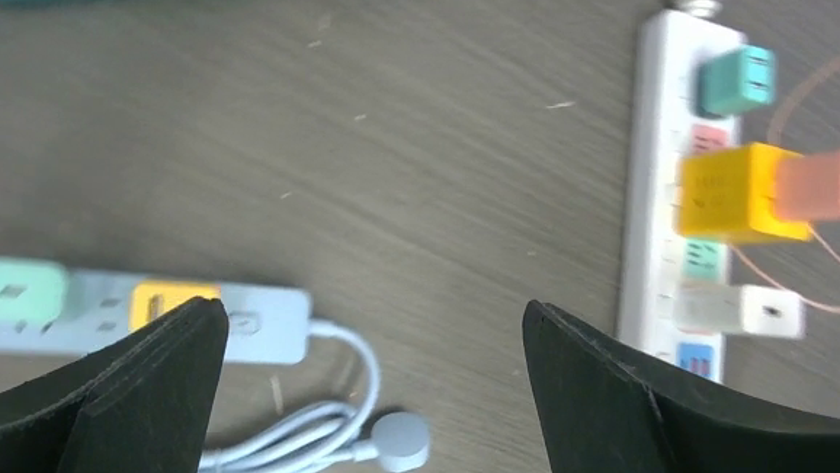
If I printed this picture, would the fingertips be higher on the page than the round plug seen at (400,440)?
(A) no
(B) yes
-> B
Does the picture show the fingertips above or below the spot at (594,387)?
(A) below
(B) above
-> B
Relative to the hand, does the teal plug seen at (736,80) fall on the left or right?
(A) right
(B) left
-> A
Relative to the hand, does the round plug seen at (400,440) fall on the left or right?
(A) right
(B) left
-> A
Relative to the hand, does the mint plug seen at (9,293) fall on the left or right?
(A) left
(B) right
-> A
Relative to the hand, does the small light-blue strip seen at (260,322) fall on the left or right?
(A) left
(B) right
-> A
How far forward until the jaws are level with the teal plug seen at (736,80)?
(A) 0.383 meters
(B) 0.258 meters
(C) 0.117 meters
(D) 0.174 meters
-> B
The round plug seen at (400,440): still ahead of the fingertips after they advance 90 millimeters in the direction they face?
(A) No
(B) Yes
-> A
